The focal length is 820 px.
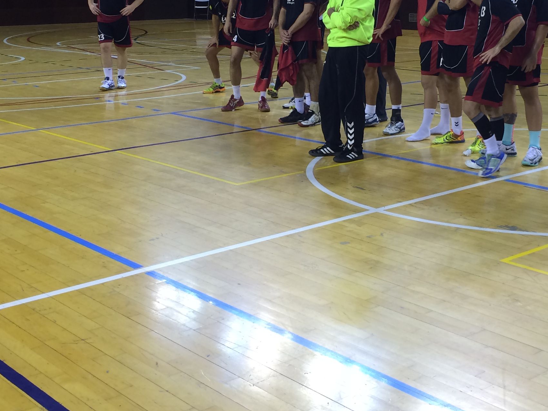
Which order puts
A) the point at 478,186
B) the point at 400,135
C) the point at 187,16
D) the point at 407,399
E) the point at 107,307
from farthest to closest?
the point at 187,16 > the point at 400,135 > the point at 478,186 > the point at 107,307 > the point at 407,399

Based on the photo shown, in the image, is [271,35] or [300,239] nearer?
[300,239]

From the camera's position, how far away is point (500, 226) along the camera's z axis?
16.2ft

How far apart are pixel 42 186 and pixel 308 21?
314 cm

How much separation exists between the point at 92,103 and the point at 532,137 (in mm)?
5620

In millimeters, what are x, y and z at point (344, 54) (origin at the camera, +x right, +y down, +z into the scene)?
(564, -1204, 6486)

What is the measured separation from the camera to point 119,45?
10.8 meters

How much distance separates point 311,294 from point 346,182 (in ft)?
7.11

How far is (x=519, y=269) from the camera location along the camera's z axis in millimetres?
4251

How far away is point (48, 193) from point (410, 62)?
9122mm

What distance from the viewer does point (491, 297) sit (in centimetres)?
390

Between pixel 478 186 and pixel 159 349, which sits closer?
pixel 159 349

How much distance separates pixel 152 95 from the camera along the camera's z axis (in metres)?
10.6

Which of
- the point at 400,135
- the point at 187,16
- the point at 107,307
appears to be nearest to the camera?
the point at 107,307

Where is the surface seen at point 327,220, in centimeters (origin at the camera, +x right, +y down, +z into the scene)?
(34, 9, 519)

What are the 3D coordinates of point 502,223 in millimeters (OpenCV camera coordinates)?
(1399, 110, 4993)

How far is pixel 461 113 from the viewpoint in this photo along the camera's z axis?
24.0 ft

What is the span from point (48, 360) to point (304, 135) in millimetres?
4768

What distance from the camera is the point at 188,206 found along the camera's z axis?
560 centimetres

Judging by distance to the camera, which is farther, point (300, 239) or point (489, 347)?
point (300, 239)

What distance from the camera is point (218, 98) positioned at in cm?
1035

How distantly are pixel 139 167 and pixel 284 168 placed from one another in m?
1.18

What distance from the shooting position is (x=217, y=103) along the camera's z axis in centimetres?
992
